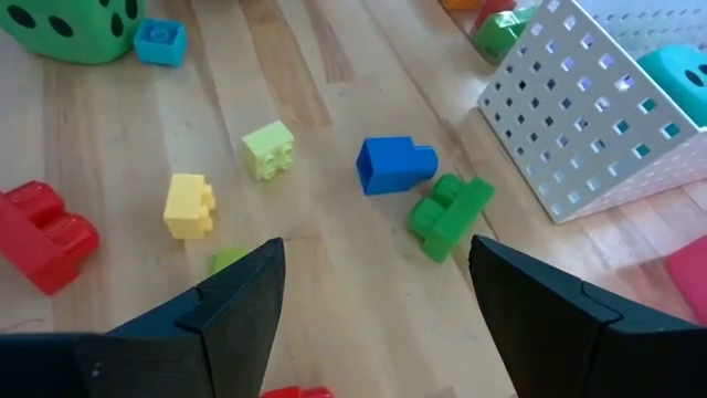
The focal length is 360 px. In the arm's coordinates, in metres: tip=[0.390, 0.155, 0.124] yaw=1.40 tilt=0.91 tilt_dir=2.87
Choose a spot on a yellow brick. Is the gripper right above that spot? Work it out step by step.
Yellow brick: pixel (190, 205)
Going straight down, the gripper lands at: (343, 339)
Offset right in the image ≈ -0.098 m
Offset up in the image ≈ 0.068 m
Image right, in the arm's axes = (cos(yaw), sin(yaw)) = (cos(1.40), sin(1.40)) = (0.170, 0.985)
Image up, in the arm's axes = (-sin(yaw), cos(yaw)) = (-0.985, 0.170)
Move = offset right · image right + offset up · image up = -0.098 · (0.170, 0.985) + 0.068 · (-0.985, 0.170) = (-0.084, -0.085) m
Target = tip + move = (0.390, 0.155) + (-0.084, -0.085) = (0.306, 0.070) m
Length of the move = √((-0.084)² + (-0.085)²) = 0.120 m
Lined up (within 0.02 m)? 0.120 ≥ 0.02, so no
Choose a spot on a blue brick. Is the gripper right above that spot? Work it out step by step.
Blue brick: pixel (396, 165)
Going straight down, the gripper lands at: (343, 339)
Offset right in the image ≈ 0.034 m
Offset up in the image ≈ 0.115 m
Image right, in the arm's axes = (cos(yaw), sin(yaw)) = (cos(1.40), sin(1.40)) = (0.170, 0.985)
Image up, in the arm's axes = (-sin(yaw), cos(yaw)) = (-0.985, 0.170)
Move = offset right · image right + offset up · image up = 0.034 · (0.170, 0.985) + 0.115 · (-0.985, 0.170) = (-0.107, 0.053) m
Target = tip + move = (0.390, 0.155) + (-0.107, 0.053) = (0.283, 0.208) m
Length of the move = √((-0.107)² + 0.053²) = 0.119 m
Lined up (within 0.02 m)? 0.119 ≥ 0.02, so no
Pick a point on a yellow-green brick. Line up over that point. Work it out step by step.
Yellow-green brick: pixel (268, 143)
Going straight down, the gripper lands at: (343, 339)
Offset right in the image ≈ -0.058 m
Offset up in the image ≈ 0.122 m
Image right, in the arm's axes = (cos(yaw), sin(yaw)) = (cos(1.40), sin(1.40)) = (0.170, 0.985)
Image up, in the arm's axes = (-sin(yaw), cos(yaw)) = (-0.985, 0.170)
Move = offset right · image right + offset up · image up = -0.058 · (0.170, 0.985) + 0.122 · (-0.985, 0.170) = (-0.130, -0.036) m
Target = tip + move = (0.390, 0.155) + (-0.130, -0.036) = (0.260, 0.119) m
Length of the move = √((-0.130)² + (-0.036)²) = 0.135 m
Lined up before the move (within 0.02 m)? 0.135 ≥ 0.02, so no
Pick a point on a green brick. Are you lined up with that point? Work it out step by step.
Green brick: pixel (443, 216)
Going straight down, the gripper lands at: (343, 339)
Offset right in the image ≈ 0.066 m
Offset up in the image ≈ 0.077 m
Image right, in the arm's axes = (cos(yaw), sin(yaw)) = (cos(1.40), sin(1.40)) = (0.170, 0.985)
Image up, in the arm's axes = (-sin(yaw), cos(yaw)) = (-0.985, 0.170)
Move = offset right · image right + offset up · image up = 0.066 · (0.170, 0.985) + 0.077 · (-0.985, 0.170) = (-0.065, 0.078) m
Target = tip + move = (0.390, 0.155) + (-0.065, 0.078) = (0.325, 0.233) m
Length of the move = √((-0.065)² + 0.078²) = 0.102 m
Lined up (within 0.02 m)? 0.102 ≥ 0.02, so no
